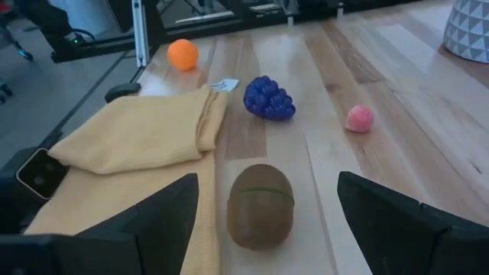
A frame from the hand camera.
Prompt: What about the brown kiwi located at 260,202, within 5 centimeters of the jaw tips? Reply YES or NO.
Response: NO.

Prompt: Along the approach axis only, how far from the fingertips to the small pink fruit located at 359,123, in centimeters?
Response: 15.3 centimeters.

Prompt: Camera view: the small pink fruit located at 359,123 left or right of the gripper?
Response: Right.

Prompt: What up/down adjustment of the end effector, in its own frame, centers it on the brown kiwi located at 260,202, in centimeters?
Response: Down: 4.7 centimeters.

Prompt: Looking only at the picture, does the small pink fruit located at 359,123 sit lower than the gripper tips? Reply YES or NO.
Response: NO.

